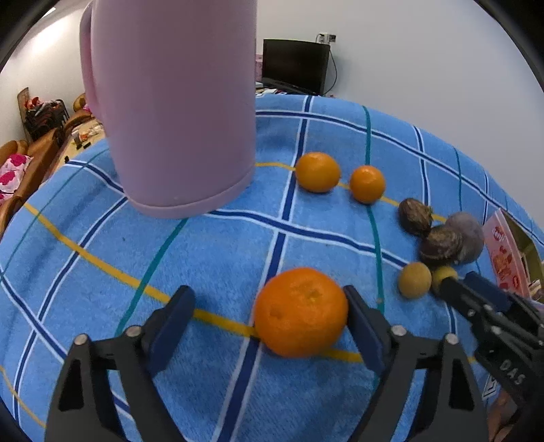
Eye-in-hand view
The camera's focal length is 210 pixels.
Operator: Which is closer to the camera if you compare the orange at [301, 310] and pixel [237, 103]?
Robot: orange at [301, 310]
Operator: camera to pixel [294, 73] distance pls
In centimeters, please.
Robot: 132.4
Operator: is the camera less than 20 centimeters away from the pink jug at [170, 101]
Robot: Yes
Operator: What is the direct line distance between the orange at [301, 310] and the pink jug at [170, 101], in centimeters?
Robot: 12.9
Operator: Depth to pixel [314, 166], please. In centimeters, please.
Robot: 16.4
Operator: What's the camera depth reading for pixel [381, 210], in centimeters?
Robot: 17.6
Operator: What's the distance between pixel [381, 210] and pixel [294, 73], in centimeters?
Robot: 172.8
